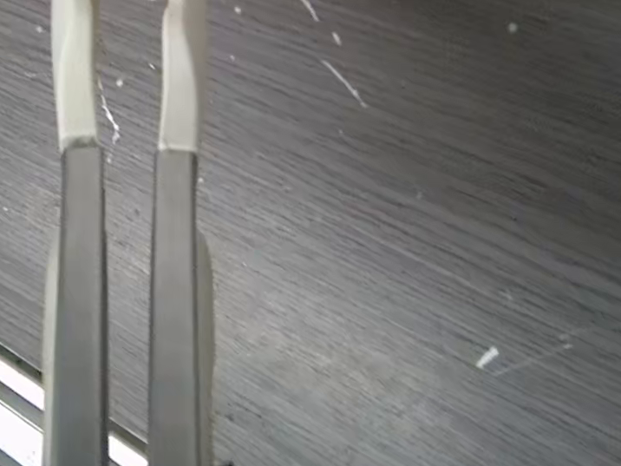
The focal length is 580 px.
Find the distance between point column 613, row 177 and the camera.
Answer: 21.0 cm
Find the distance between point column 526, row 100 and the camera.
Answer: 20.8 cm
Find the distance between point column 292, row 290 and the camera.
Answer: 22.7 cm
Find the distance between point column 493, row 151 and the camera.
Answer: 21.2 cm
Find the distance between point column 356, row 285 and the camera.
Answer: 22.4 cm
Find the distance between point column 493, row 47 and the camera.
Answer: 20.6 cm
